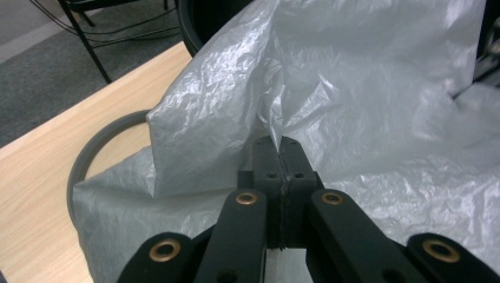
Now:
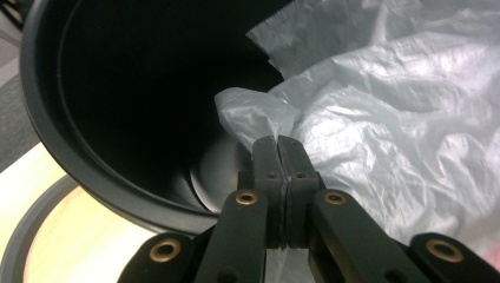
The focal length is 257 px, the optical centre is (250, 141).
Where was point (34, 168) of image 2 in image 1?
[92, 110]
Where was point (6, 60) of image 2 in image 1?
[31, 28]
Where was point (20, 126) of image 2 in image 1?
[37, 91]
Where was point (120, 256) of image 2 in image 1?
hidden
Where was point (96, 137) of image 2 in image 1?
hidden
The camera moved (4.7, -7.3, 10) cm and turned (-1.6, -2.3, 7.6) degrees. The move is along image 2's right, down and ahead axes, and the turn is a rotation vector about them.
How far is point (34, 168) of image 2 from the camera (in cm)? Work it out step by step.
Match in image 1: (92, 110)
Lens distortion: small
Without the rotation = (92, 110) rotated by (1.6, 2.3, -7.6) degrees = (102, 124)
Disparity in x = 102 - 34 = 68 px
Pixels from centre = 102 - 250 = -148 px
Depth = (focal length * move right - pixels from centre * move ahead) / disparity = (257 * 4.7 - (-148) * 10) / 68 = (1207.9 - (-1480)) / 68 = 2687.9 / 68 = 39.5 cm
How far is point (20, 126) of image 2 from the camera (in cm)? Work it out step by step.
Match in image 1: (37, 91)
Lens distortion: small
Without the rotation = (37, 91) rotated by (1.6, 2.3, -7.6) degrees = (48, 112)
Disparity in x = 48 - 20 = 28 px
Pixels from centre = 48 - 250 = -202 px
Depth = (focal length * move right - pixels from centre * move ahead) / disparity = (257 * 4.7 - (-202) * 10) / 28 = (1207.9 - (-2020)) / 28 = 3227.9 / 28 = 115.3 cm
